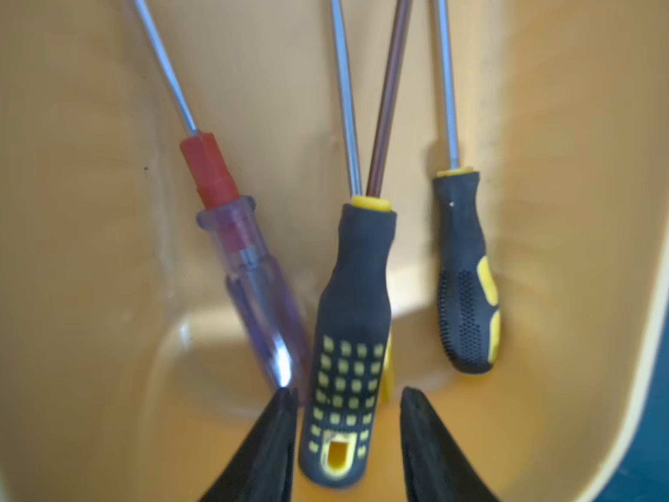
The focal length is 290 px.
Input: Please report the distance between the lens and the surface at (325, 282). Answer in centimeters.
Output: 12 centimeters, roughly.
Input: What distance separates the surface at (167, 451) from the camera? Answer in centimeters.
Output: The camera is 11 centimeters from the surface at (167, 451).
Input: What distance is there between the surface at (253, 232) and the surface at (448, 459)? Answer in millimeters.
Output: About 85 millimeters apart.
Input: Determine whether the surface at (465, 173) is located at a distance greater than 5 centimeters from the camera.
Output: yep
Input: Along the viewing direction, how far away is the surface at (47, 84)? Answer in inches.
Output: Close to 3 inches.
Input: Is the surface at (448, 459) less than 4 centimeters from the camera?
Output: nope
